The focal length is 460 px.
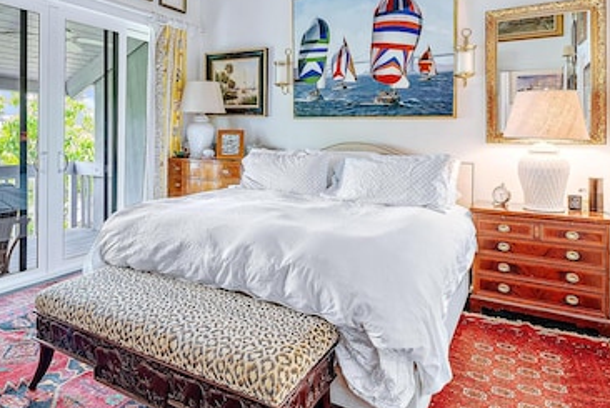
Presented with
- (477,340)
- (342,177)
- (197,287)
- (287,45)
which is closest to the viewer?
(197,287)

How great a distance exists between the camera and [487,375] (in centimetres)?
255

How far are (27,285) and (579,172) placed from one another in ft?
13.5

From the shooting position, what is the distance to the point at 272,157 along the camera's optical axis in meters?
3.73

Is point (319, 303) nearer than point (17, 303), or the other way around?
point (319, 303)

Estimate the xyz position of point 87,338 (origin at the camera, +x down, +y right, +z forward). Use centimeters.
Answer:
(55, -91, 192)

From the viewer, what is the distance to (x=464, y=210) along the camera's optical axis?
3.39 metres

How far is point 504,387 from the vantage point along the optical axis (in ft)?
8.02

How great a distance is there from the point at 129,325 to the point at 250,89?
10.3 ft

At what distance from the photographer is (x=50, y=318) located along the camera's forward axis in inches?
79.0

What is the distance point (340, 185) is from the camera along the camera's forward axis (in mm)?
3497

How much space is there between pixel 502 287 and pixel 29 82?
368 cm

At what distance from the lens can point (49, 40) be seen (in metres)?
3.34

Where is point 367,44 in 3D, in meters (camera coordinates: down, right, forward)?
(-1.37, 0.52, 3.91)

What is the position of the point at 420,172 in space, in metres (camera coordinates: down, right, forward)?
(-0.23, 0.76, 3.26)

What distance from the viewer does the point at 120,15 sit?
384 centimetres

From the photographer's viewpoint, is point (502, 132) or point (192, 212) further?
point (502, 132)

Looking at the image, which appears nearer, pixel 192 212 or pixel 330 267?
pixel 330 267

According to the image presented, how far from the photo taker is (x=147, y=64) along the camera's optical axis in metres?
4.24

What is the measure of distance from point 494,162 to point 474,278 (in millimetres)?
910

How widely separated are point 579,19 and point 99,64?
3744mm

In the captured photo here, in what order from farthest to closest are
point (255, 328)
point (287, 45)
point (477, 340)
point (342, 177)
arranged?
point (287, 45)
point (342, 177)
point (477, 340)
point (255, 328)

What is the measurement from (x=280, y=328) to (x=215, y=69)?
11.7ft
